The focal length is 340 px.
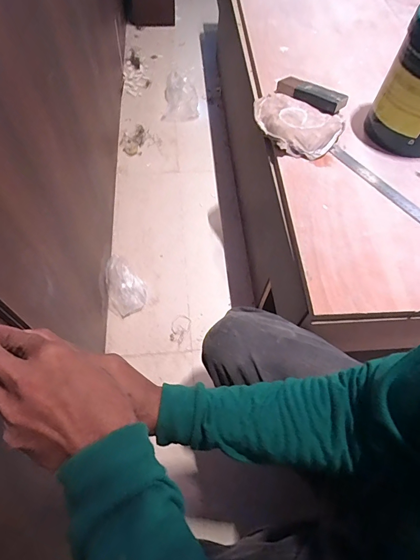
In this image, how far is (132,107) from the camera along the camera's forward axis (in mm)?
1284

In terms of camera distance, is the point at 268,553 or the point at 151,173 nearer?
the point at 268,553

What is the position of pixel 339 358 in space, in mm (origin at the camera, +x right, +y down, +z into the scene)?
(177, 106, 462)

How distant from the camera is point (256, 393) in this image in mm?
383

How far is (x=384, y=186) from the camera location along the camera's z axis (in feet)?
2.06

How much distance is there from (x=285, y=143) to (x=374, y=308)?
14.06 inches

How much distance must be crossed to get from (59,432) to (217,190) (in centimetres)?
93.7

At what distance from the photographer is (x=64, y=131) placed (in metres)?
0.61

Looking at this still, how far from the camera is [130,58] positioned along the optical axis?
1.41 metres

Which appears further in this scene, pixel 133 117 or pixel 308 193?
pixel 133 117

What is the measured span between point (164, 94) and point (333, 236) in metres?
1.06

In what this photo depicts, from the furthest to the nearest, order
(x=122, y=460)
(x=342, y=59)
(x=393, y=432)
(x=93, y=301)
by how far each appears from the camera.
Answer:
1. (x=342, y=59)
2. (x=93, y=301)
3. (x=393, y=432)
4. (x=122, y=460)

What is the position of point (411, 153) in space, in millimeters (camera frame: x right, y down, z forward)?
(397, -250, 666)

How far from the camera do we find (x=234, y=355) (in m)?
0.48

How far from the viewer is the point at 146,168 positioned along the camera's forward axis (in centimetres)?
109.3

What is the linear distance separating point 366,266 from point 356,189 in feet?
0.55

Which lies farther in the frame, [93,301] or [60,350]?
[93,301]

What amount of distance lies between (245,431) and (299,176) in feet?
1.56

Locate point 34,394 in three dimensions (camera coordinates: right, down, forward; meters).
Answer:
(-0.126, 0.082, 0.243)

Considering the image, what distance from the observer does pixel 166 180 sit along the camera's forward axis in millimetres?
1086

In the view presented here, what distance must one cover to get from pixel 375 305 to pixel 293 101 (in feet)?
1.60

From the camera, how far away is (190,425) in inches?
13.95

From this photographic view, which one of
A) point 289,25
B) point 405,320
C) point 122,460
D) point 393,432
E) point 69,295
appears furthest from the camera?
point 289,25
